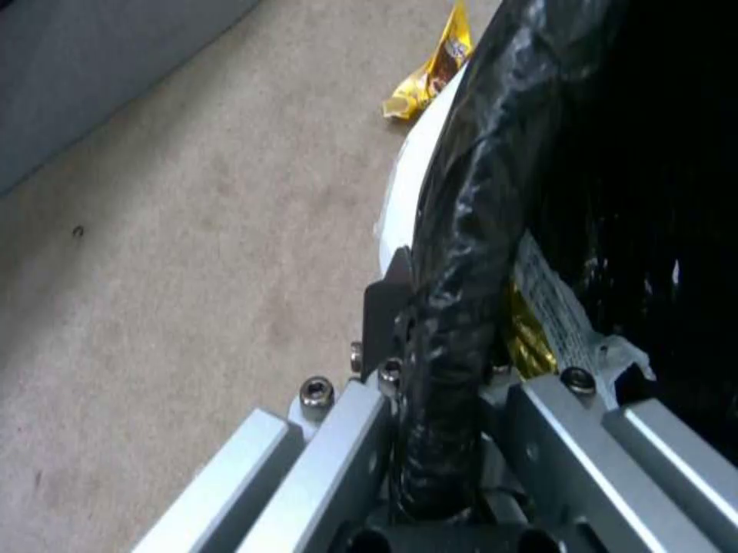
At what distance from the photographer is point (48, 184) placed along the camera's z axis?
59.6 cm

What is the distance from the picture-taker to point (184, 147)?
603mm

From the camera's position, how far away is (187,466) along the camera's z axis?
0.433m

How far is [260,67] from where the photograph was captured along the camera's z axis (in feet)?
2.135

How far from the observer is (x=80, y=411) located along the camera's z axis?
46.7 centimetres

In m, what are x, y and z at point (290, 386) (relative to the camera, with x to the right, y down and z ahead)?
(-0.094, 0.098, 0.455)

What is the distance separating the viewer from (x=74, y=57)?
0.542m

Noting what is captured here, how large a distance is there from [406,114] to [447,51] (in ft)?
0.398

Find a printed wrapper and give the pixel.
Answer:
[550,308]

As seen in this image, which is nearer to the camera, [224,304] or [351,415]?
[351,415]

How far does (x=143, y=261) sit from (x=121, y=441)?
0.189 m

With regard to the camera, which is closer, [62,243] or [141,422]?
[141,422]

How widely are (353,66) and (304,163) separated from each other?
168mm

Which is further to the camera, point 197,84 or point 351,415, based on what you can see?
point 197,84

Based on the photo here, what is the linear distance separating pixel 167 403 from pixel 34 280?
0.897 ft

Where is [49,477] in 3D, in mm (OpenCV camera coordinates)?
(-380, 178, 443)

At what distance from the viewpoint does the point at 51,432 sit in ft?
1.512

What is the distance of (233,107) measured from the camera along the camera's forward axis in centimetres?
62.5
